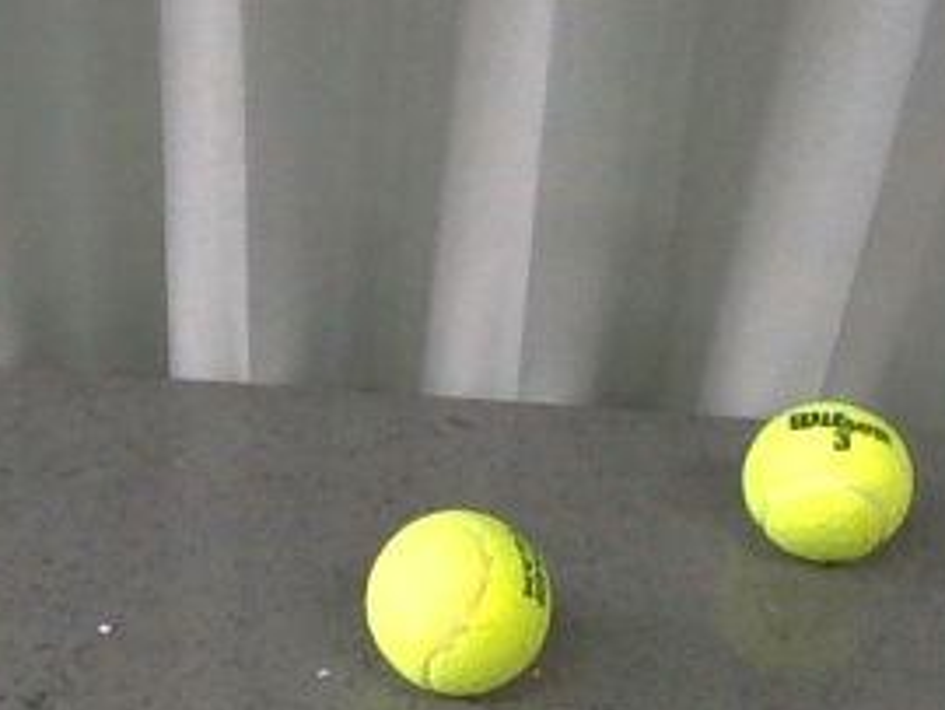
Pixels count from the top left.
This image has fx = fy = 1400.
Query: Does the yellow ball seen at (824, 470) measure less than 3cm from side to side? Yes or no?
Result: No.
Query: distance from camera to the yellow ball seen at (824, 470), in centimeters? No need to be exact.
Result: 58cm.
